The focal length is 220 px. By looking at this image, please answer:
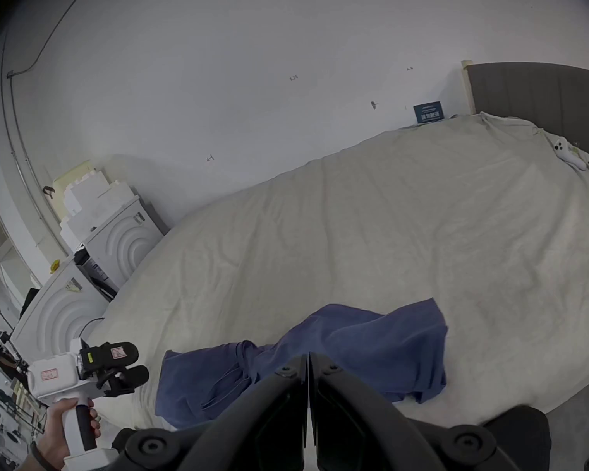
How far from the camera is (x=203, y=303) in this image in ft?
1.516

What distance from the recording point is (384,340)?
17.2 centimetres

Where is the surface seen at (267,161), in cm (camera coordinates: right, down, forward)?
(-15.9, -43.4, 124.9)

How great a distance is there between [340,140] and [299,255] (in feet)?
3.049

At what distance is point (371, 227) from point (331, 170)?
18.54 inches

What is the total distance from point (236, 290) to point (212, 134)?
1.088m

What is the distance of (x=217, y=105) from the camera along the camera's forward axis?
1085 millimetres

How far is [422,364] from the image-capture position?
5.80 inches

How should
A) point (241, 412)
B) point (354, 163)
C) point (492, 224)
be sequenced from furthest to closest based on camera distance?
1. point (354, 163)
2. point (492, 224)
3. point (241, 412)

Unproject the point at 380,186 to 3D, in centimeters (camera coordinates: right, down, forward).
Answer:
(22.4, -13.5, 55.0)

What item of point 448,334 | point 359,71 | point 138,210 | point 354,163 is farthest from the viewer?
point 138,210

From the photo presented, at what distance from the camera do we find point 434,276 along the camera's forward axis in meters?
0.269

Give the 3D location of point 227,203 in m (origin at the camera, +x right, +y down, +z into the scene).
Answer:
(-0.342, -0.166, 1.101)

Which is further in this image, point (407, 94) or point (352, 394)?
point (407, 94)

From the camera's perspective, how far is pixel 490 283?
21.2 centimetres

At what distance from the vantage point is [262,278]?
1.441 feet

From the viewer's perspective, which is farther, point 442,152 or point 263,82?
point 263,82

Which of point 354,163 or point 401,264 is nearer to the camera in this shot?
point 401,264

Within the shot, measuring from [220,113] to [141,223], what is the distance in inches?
34.34

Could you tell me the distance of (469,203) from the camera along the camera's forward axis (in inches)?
13.72

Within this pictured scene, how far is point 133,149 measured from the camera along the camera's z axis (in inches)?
48.52

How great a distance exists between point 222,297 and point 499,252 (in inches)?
20.64

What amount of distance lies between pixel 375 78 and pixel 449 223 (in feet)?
3.367
